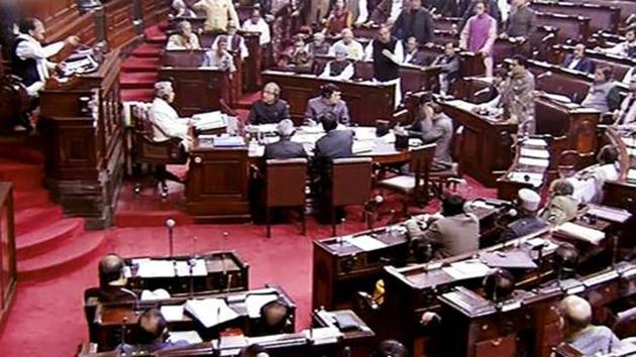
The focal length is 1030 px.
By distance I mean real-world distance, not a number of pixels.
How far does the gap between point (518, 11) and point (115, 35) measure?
6394 mm

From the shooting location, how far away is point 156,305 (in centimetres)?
710

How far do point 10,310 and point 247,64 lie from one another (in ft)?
27.1

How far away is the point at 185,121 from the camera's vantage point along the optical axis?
11633mm

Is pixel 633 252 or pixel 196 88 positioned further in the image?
pixel 196 88

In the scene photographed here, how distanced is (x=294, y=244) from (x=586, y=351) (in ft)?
16.2

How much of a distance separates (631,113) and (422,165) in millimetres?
2728

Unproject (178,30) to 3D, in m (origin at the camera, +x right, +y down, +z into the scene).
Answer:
(-2.11, -2.23, 15.59)

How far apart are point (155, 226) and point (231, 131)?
1513 mm

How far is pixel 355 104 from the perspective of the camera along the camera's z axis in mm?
14094

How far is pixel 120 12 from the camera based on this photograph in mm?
15883

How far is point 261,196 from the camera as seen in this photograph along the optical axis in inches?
432

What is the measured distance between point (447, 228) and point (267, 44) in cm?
914

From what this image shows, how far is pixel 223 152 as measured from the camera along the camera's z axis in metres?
10.8

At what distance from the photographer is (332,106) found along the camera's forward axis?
12.4 m

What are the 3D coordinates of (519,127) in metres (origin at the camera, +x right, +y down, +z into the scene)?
(2.38, -0.60, 12.24)

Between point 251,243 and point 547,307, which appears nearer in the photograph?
point 547,307

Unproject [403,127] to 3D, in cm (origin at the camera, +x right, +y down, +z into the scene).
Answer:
(102, -61, 1241)

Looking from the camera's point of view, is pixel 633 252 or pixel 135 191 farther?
pixel 135 191

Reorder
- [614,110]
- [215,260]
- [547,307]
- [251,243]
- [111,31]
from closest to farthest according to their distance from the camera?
[547,307] < [215,260] < [251,243] < [614,110] < [111,31]

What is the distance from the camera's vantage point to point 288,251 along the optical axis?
10289mm

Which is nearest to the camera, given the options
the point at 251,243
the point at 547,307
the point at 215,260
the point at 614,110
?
the point at 547,307

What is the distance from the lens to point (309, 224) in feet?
36.5
